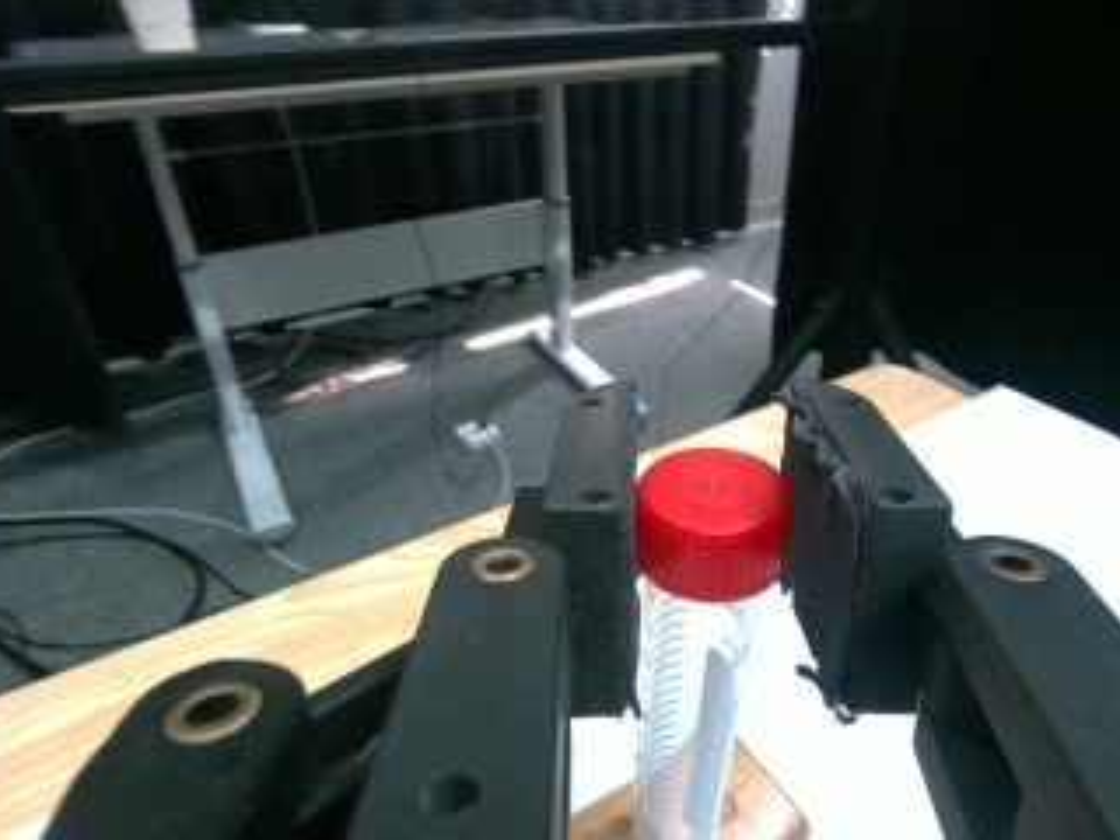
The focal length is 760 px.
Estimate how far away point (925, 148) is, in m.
1.31
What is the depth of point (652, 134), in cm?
226.7
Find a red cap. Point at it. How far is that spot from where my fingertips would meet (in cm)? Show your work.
Where the fingertips would meet: pixel (705, 471), depth ≈ 11.4 cm
Red cap: pixel (715, 495), depth ≈ 8.9 cm
Forward = object depth - fingertip depth = 8.9 - 11.4 = -2.5 cm
Right of the fingertips ≈ -0.1 cm
Down from the fingertips ≈ 0.1 cm
Total distance = √(forward² + right² + down²) = √((-2.5)² + (-0.1)² + 0.1²) = 2.5 cm
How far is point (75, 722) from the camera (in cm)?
33.0
